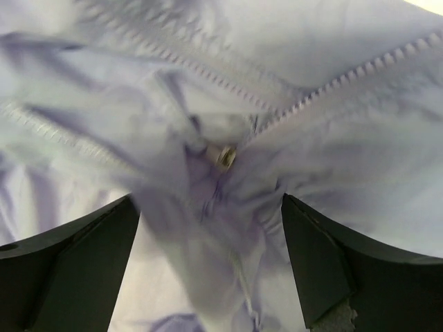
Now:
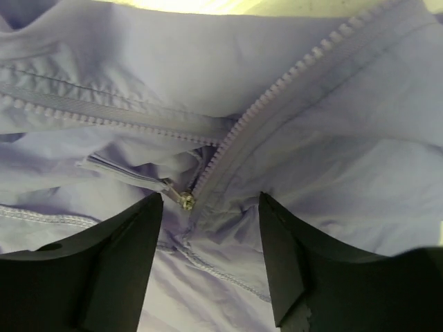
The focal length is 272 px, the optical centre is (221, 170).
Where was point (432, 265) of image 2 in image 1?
on the gripper
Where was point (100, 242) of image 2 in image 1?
on the gripper
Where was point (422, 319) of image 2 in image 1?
on the gripper
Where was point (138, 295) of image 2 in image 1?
on the gripper
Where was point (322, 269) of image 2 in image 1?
on the gripper
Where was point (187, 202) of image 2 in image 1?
moved
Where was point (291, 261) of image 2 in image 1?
on the gripper
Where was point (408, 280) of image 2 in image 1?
on the gripper
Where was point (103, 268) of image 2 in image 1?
on the gripper
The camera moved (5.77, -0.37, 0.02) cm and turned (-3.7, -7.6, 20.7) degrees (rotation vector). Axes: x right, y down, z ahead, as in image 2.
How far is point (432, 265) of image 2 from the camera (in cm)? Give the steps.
Match in image 1: it moves with the camera, so can't triangulate
Estimated depth ≈ 3.4 cm
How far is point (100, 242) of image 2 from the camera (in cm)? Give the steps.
Match in image 1: it moves with the camera, so can't triangulate
Estimated depth ≈ 8.0 cm
